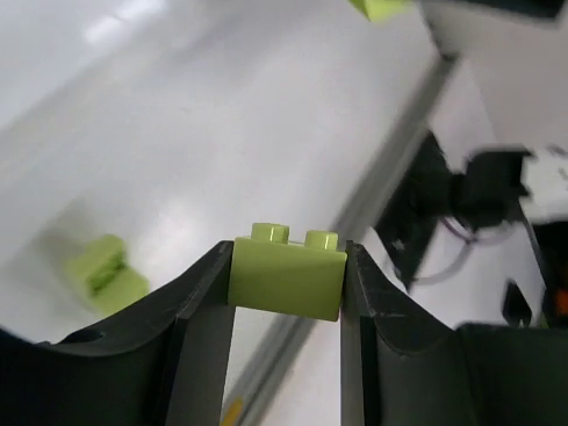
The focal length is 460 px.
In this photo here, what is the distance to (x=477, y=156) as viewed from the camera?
19.57 inches

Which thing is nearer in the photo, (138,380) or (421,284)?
(138,380)

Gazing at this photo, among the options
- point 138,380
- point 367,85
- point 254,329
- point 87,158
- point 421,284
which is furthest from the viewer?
point 421,284

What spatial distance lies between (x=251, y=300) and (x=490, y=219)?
0.43 m

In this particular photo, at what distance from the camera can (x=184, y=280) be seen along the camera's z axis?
0.356 feet

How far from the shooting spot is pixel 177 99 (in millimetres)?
360

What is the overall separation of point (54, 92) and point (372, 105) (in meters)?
0.38

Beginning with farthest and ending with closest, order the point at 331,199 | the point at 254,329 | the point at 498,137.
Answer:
the point at 498,137, the point at 331,199, the point at 254,329

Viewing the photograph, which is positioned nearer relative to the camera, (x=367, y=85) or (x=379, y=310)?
(x=379, y=310)

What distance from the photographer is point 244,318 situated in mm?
403

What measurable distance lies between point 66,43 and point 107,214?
115 millimetres

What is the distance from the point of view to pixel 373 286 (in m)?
0.10

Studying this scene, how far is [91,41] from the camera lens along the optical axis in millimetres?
309

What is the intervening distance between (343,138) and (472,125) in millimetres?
363

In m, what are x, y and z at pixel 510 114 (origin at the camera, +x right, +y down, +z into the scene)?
(0.392, -0.171, 0.770)

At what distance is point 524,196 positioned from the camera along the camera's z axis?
0.46 meters

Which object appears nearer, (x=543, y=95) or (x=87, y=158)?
(x=87, y=158)

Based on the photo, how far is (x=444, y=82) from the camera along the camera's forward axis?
69.0 centimetres

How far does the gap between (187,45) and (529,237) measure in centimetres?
91.5

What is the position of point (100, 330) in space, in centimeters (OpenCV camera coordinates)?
(-3.1, 2.0, 7.9)

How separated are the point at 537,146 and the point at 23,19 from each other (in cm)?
79.9

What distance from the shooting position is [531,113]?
0.75m

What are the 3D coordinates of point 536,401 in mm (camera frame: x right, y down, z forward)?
(17, 13, 30)
